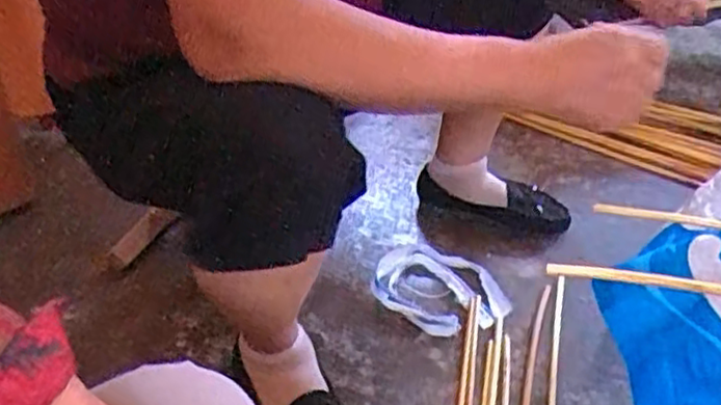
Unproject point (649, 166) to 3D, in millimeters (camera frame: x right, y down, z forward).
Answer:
(504, -62, 1261)

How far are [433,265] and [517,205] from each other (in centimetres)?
17.9

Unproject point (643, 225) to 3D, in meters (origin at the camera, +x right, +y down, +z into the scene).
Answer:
(0.421, 0.035, 1.078)

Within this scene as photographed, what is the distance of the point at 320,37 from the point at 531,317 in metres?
0.609

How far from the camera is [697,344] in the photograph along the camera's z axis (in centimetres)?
68.4

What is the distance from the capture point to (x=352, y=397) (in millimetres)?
871

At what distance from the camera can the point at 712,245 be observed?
70.3 cm

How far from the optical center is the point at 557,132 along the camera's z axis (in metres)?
1.272

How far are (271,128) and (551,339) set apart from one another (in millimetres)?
581

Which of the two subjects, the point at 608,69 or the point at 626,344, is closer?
the point at 608,69

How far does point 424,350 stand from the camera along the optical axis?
92.3cm

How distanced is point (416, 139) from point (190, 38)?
2.409 ft

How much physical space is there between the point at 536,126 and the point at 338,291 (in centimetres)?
51.8

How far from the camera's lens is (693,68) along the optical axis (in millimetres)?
1483

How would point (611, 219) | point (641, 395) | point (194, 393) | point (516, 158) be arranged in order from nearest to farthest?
1. point (194, 393)
2. point (641, 395)
3. point (611, 219)
4. point (516, 158)

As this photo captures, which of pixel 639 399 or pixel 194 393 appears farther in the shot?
pixel 639 399

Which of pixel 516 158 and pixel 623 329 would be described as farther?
pixel 516 158

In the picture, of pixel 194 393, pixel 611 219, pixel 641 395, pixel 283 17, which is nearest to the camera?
pixel 194 393

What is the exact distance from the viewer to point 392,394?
873 mm

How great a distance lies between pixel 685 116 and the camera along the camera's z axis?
129.8 centimetres

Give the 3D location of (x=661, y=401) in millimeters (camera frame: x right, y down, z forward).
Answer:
(290, 192, 697)

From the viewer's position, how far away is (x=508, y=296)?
1.044m

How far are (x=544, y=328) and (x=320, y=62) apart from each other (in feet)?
1.979
